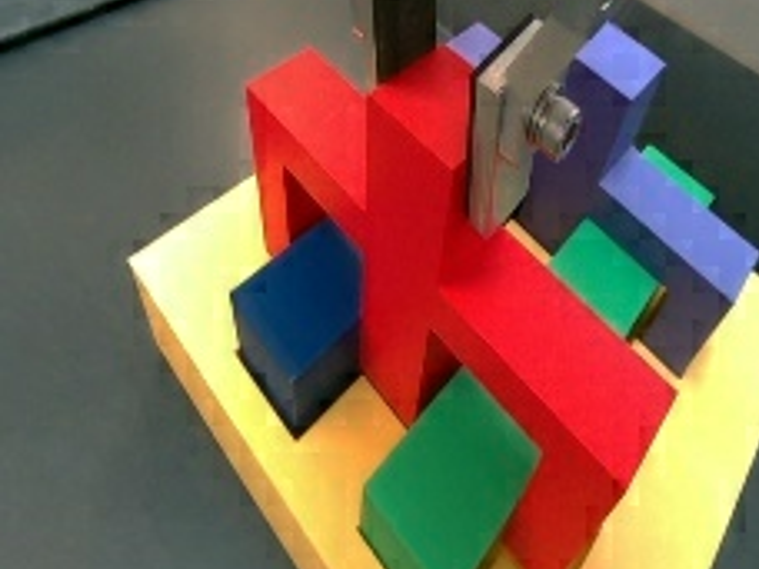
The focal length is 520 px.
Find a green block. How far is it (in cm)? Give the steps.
Pixel: (441, 504)
Opposite edges: (385, 466), (501, 531)
Apparent size = sqrt((501 - 385)^2 + (531 - 466)^2) = 133 px
Real size ≈ 3.9 cm
Depth = focal length * real size / apparent size = 520 * 3.9 / 133 = 15.2 cm
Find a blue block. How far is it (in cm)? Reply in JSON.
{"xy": [297, 317], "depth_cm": 18.6}
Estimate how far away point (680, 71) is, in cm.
32.9
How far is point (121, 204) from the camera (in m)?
0.305
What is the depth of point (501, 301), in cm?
14.6
